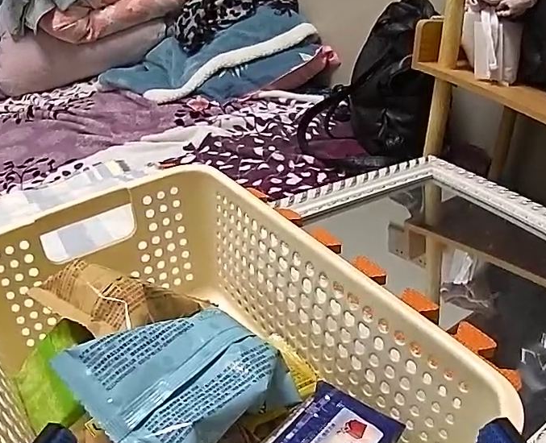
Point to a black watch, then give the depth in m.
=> I can't find the black watch in this picture.
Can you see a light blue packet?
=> Yes.
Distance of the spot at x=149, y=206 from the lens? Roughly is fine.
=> 0.35 m.
